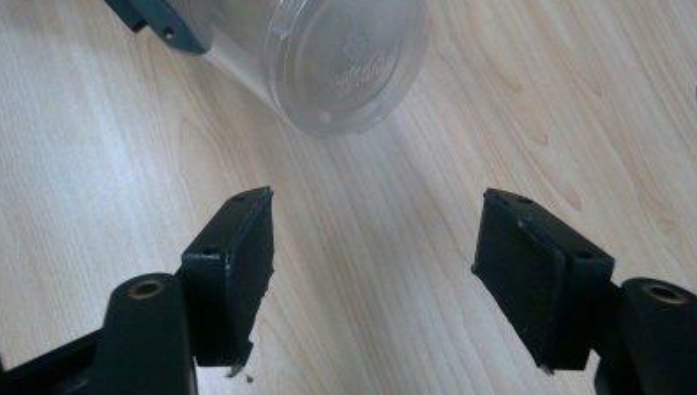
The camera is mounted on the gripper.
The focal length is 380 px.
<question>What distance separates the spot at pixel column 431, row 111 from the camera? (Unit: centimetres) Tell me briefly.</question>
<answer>Estimated at 26 centimeters.</answer>
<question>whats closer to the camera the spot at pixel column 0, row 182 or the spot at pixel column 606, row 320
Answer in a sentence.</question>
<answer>The spot at pixel column 606, row 320 is closer.</answer>
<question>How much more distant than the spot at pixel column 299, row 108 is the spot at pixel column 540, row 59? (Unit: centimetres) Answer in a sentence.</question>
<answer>My estimate is 19 centimeters.</answer>
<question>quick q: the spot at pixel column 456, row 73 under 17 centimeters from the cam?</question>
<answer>No.</answer>
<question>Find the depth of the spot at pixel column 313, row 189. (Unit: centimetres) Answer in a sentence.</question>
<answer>It's roughly 24 centimeters from the lens.</answer>
